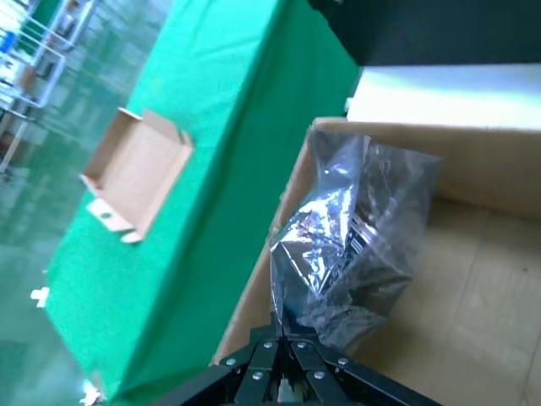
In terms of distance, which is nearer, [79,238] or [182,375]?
[182,375]

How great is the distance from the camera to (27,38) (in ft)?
17.922

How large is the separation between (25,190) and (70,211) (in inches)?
79.05

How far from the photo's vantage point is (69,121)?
4.743 m

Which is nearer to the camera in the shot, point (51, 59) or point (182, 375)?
point (182, 375)

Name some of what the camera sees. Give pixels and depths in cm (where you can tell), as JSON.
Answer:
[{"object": "box wall", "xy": [263, 280], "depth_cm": 29.3}, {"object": "packaging", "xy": [355, 245]}]

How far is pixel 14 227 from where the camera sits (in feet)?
14.833

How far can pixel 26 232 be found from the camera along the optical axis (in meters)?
4.169

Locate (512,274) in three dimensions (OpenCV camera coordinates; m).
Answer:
(0.223, 0.067, 0.300)

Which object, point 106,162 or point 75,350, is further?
point 106,162

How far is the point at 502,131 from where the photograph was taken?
19.9cm

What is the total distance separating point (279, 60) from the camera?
0.767 meters

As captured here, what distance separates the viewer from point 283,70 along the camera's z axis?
77.6 cm

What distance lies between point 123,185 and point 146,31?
3.989 metres

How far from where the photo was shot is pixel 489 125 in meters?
0.203

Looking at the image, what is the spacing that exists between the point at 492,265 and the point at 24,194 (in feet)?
19.118

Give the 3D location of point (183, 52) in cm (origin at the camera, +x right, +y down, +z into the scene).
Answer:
(-24.8, -44.0, 97.1)

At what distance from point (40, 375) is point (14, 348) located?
76.3 centimetres
